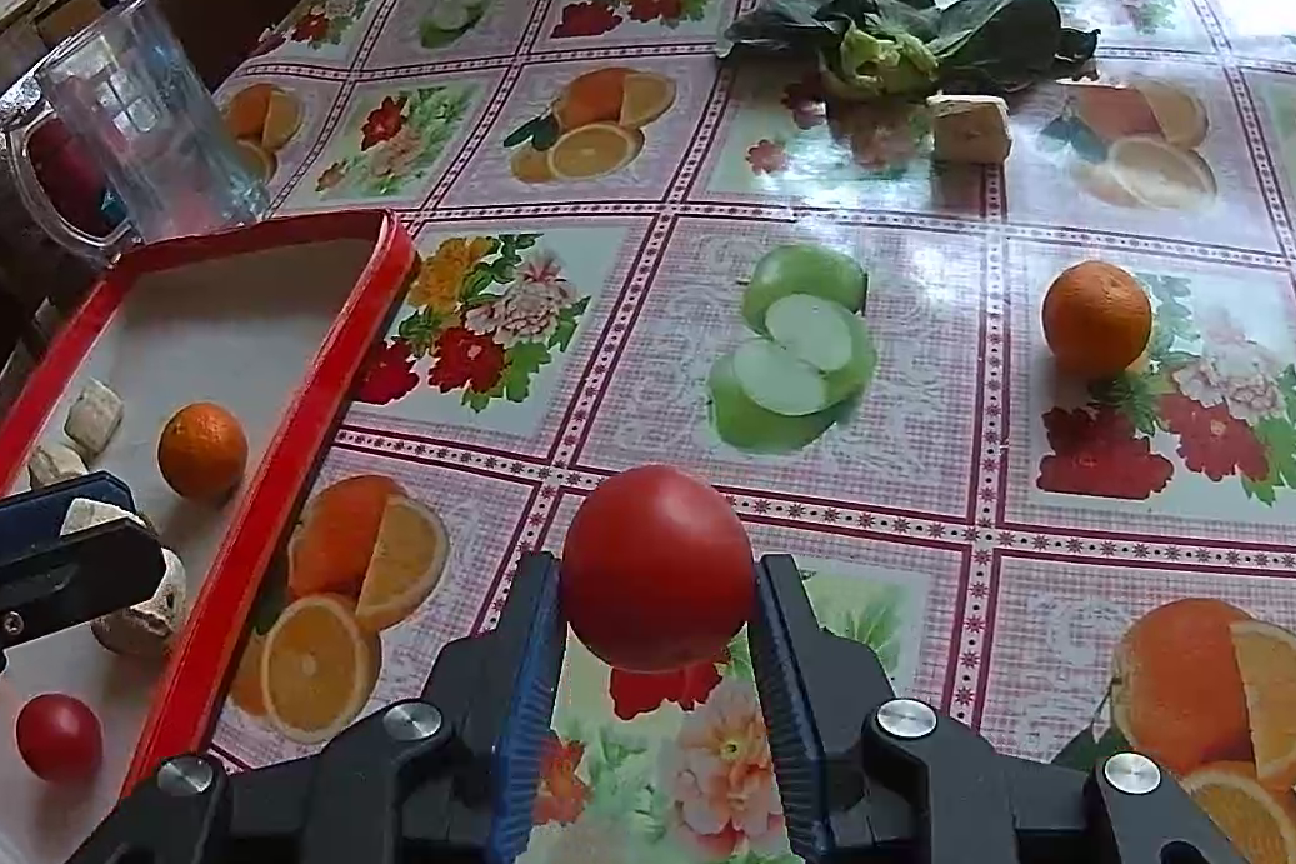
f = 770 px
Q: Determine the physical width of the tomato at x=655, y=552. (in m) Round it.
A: about 0.03 meters
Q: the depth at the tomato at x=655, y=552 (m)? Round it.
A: about 0.11 meters
